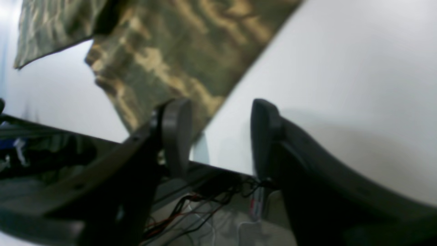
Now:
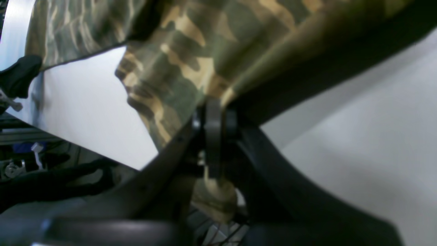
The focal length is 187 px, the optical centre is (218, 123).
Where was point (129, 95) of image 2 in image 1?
[96, 77]
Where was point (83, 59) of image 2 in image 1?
[58, 52]
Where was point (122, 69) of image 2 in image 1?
[90, 57]
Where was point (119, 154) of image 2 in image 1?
[89, 129]
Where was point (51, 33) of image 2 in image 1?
[31, 31]
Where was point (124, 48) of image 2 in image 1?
[92, 40]
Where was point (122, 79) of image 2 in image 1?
[90, 65]
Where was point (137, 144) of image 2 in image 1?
[102, 117]
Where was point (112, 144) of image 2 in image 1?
[83, 121]
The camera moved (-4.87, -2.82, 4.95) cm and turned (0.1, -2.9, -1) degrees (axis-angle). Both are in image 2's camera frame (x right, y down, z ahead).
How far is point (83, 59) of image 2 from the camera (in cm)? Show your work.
Same point in image 1: (58, 52)
Lens distortion: small
With the camera's turn undone = (58, 52) rotated by (-0.1, 2.9, 1) degrees = (75, 53)
Disparity in x = 75 − 83 = -8 px, too small to triangulate
Depth by eye ≈ 23.1 cm
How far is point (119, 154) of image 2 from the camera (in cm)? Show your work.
Same point in image 1: (89, 129)
Lens distortion: small
With the camera's turn undone = (89, 129) rotated by (-0.1, 2.9, 1) degrees = (102, 127)
Disparity in y = 127 − 154 = -27 px
Pixels from centre = 127 − 123 = 4 px
Depth = (focal length × move down − pixels from centre × move ahead) ÷ disparity = (187 × (-2.82) − 4 × 4.95) ÷ (-27) = (-527.34 − 19.8) ÷ (-27) = -547.14 ÷ (-27) = 20.3 cm
